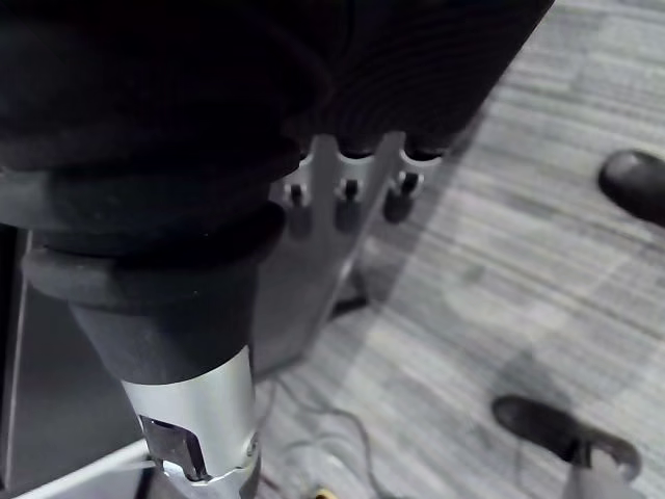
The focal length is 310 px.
| viewer distance to the surface at (109, 446) (inches) | 9.3 |
| camera depth of the surface at (632, 384) (inches) | 18.0 |
| far object the surface at (308, 393) vs the surface at (570, 400) | surface at (308, 393) |
| the surface at (632, 384)–the surface at (403, 110) distance (inches) | 24.2 |
